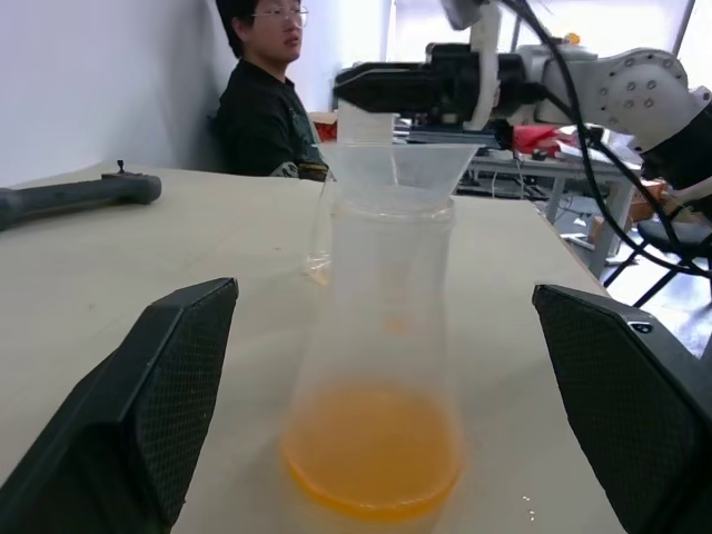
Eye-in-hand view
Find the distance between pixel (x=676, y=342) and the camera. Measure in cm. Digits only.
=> 6.7
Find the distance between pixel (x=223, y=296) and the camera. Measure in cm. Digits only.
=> 9.1
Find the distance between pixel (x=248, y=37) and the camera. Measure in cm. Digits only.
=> 100.3
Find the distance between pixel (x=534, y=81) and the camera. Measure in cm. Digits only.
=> 30.2
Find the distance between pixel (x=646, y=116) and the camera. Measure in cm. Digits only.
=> 29.2
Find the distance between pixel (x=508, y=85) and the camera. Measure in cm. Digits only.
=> 29.7
